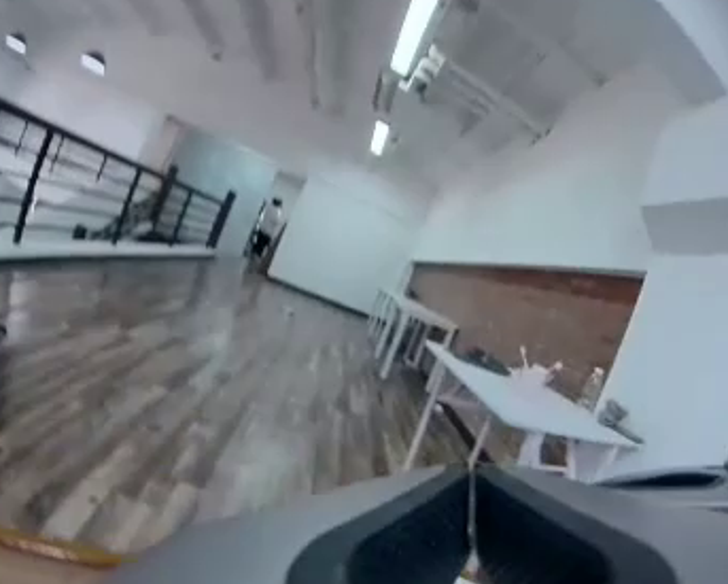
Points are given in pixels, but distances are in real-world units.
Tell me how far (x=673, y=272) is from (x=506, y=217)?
6.367ft

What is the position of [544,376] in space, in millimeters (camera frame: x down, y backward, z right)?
(289, -919, 586)

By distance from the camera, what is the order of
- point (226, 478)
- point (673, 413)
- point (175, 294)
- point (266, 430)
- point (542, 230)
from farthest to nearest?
point (175, 294)
point (542, 230)
point (266, 430)
point (226, 478)
point (673, 413)

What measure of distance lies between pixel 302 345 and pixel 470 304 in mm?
1745

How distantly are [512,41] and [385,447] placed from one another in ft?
11.363

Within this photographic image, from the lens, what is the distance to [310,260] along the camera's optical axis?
19.699 feet

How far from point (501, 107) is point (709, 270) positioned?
2471mm

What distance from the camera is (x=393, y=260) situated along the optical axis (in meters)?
5.912

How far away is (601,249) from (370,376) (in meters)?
2.360

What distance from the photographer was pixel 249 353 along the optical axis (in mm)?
2591

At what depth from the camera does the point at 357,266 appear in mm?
5967

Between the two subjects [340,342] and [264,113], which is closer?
[340,342]

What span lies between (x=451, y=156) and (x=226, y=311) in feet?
12.860

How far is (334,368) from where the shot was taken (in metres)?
2.962

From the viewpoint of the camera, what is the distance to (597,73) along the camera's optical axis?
181.0cm

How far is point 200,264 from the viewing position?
5210mm

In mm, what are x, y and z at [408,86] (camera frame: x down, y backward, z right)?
(-2098, -2969, 337)

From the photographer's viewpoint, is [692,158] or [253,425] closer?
[692,158]

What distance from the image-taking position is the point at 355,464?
5.209 ft

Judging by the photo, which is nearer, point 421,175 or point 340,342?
point 340,342

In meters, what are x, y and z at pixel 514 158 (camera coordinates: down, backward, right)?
(-1.482, -3.024, 1.532)

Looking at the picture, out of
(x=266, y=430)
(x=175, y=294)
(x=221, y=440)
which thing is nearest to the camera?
(x=221, y=440)

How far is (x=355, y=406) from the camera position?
230.4 centimetres
